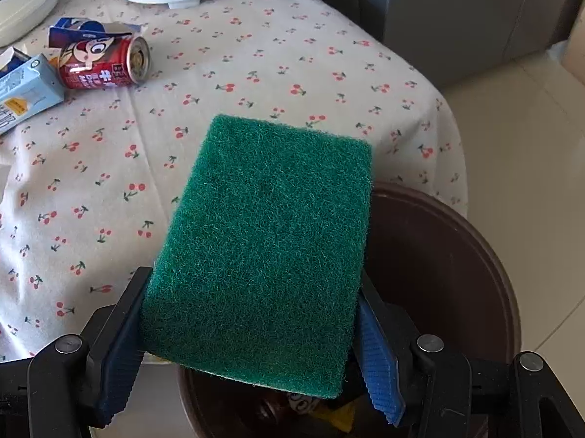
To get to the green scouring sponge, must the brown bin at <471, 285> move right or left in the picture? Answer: left
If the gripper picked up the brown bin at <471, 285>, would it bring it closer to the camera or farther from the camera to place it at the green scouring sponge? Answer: closer
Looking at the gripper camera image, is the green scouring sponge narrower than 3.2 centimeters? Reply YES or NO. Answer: NO
